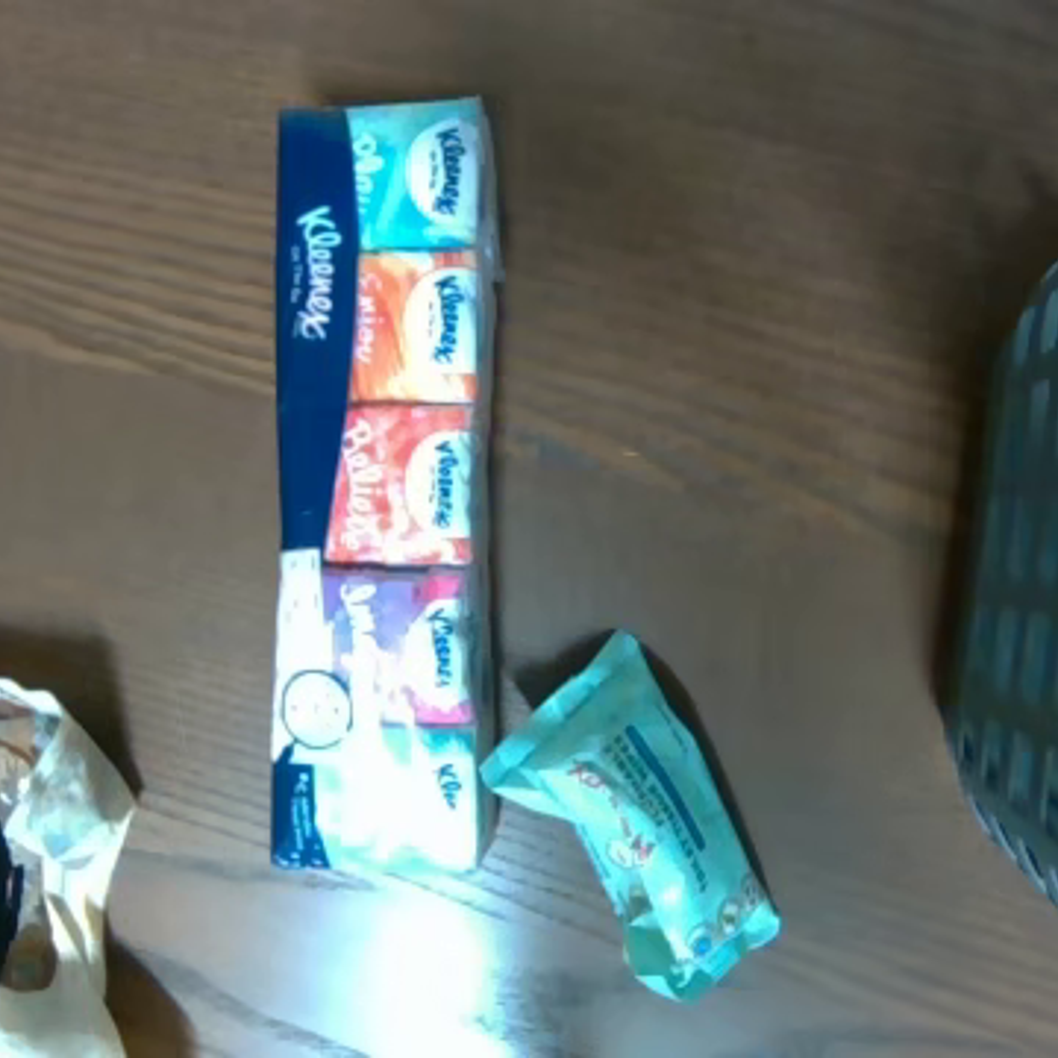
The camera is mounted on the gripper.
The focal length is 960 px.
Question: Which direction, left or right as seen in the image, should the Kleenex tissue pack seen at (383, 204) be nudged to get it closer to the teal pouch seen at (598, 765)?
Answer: right

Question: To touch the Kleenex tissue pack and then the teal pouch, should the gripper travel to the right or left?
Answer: right

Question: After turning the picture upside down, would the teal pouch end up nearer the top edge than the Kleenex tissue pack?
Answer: yes

